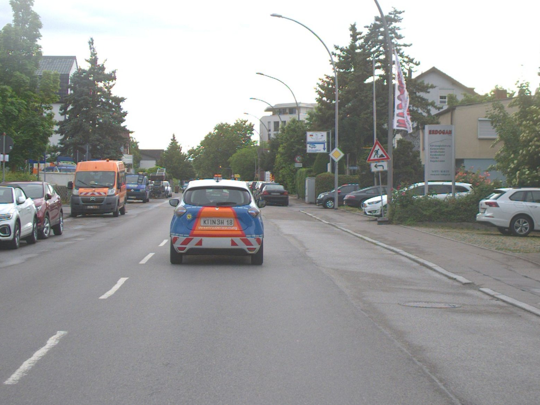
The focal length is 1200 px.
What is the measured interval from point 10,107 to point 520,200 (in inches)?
793

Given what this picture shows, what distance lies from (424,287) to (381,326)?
560 cm

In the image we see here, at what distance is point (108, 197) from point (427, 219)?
16.2 meters

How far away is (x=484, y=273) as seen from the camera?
21239 mm

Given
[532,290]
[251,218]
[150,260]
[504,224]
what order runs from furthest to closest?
[504,224] → [150,260] → [251,218] → [532,290]

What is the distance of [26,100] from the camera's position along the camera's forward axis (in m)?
46.6

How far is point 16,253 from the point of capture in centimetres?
2533

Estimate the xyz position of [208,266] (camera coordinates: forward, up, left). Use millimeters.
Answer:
(21066, -1114, 1076)

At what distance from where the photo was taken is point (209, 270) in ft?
66.7

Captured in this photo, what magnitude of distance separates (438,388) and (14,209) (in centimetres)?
1939

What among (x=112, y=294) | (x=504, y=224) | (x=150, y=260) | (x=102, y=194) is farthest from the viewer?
(x=102, y=194)

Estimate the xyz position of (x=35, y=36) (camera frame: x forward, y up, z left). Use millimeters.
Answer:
(56196, 7758, 11059)

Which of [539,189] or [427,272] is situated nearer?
[427,272]

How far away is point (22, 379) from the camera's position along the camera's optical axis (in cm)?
916

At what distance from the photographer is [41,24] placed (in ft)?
185

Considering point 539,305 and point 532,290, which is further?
point 532,290

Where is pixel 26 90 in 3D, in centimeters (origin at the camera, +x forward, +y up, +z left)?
(5491, 515, 1125)

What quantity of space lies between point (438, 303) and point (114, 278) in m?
5.31

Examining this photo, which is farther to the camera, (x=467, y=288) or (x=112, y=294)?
(x=467, y=288)

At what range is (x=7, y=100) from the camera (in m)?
45.0

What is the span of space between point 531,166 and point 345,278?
79.6ft

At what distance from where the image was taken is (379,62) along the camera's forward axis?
77.0 m

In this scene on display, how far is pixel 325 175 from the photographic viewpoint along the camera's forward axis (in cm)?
7924
